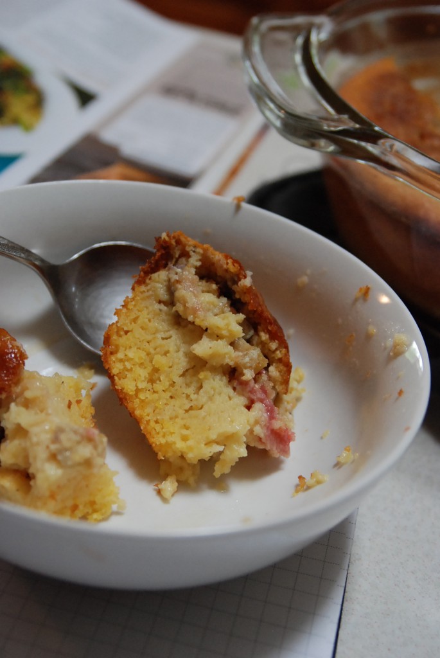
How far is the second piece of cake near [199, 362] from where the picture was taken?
Around 26.4 centimeters.

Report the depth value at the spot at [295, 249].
Around 28.4 centimeters.

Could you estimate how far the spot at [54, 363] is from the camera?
Around 28.4 centimeters.

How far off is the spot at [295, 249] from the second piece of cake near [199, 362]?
Around 5.1 centimeters.

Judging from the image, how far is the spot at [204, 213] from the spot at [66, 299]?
Around 5.3 centimeters.

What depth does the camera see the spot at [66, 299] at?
Around 28.3 centimeters.

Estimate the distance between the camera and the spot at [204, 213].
Around 29.0 centimeters.

